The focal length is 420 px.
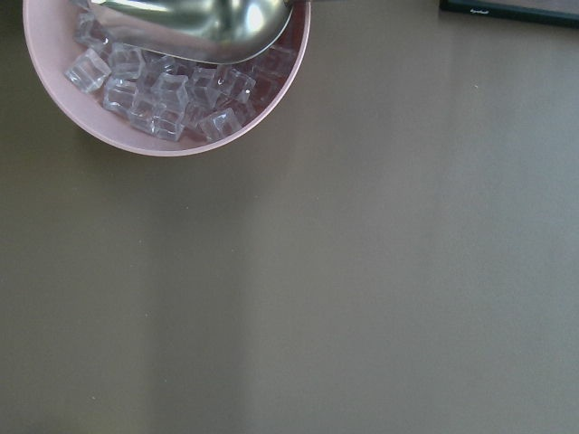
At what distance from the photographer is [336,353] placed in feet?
1.297

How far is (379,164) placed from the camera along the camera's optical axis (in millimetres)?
387

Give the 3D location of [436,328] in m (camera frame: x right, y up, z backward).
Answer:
(0.137, -0.106, -0.393)

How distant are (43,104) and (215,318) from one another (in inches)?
10.07

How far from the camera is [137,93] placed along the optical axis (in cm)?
33.1

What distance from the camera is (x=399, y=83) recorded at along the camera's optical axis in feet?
1.257

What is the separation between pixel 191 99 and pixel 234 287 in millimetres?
174

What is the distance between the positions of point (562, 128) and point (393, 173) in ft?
0.526

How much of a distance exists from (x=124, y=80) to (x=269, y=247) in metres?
0.186

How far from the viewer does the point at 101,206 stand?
0.391 m

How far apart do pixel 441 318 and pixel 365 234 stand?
0.107 m

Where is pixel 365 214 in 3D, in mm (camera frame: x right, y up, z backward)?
(70, 1, -389)

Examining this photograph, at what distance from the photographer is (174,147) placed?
12.30 inches

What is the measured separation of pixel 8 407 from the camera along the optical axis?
0.400 meters

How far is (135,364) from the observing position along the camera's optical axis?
398 mm

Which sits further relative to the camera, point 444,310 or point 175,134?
point 444,310

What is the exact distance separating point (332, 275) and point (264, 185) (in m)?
0.105

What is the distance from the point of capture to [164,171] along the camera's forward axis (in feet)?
1.276

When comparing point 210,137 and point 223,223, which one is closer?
point 210,137

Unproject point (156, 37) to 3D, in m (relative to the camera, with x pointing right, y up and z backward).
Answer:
(-0.095, 0.126, -0.296)

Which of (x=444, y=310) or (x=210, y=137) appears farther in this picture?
(x=444, y=310)
